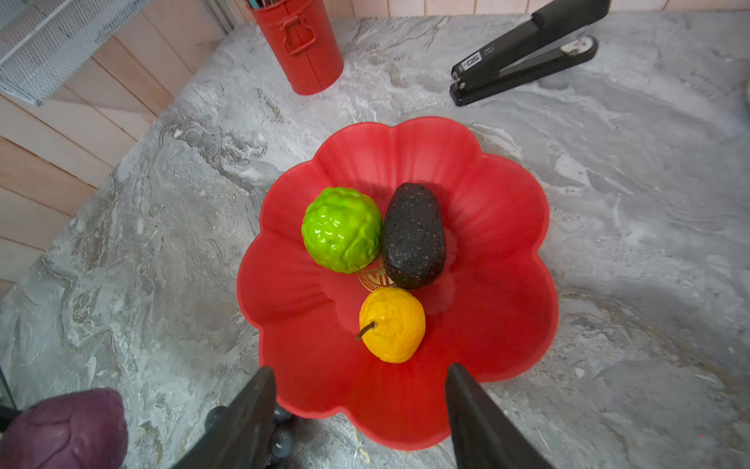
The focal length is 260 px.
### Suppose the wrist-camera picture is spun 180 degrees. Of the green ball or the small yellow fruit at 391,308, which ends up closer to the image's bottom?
the green ball

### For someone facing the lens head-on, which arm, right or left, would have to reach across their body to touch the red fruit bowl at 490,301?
right

